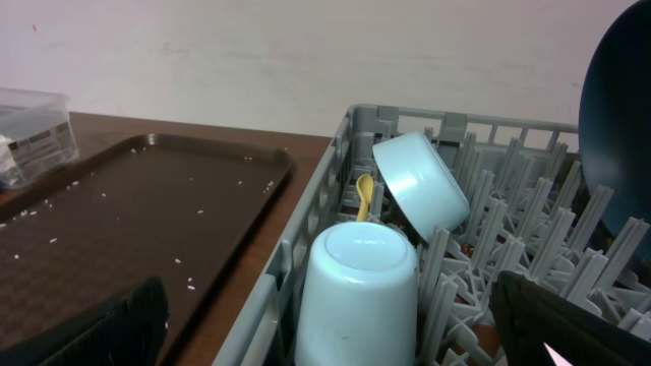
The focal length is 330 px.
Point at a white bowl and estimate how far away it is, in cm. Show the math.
Pixel: (421, 183)
Opposite edges: (392, 138), (449, 228)
Size in the image = √((449 - 392)² + (228 - 138)²) = 107 px
True size ≈ 9.8 cm
Distance = focal length × true size / size in the image = 330 × 9.8 / 107 = 30.2 cm
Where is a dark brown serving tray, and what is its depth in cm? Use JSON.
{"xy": [155, 206], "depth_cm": 41.4}
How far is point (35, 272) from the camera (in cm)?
31.5
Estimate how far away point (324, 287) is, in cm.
16.2
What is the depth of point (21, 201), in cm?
40.5
